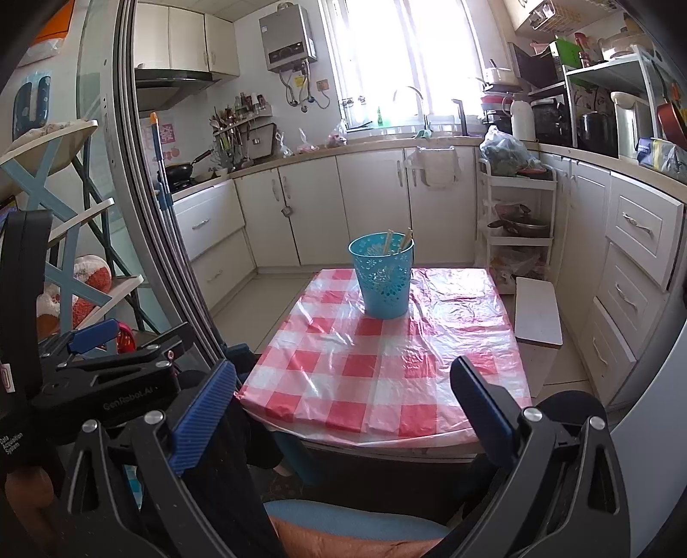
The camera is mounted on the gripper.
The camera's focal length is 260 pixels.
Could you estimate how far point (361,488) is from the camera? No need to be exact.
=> About 60 cm
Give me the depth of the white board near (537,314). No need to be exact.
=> About 69 cm
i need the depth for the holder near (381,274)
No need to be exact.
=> About 51 cm
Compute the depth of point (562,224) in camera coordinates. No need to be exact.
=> About 86 cm
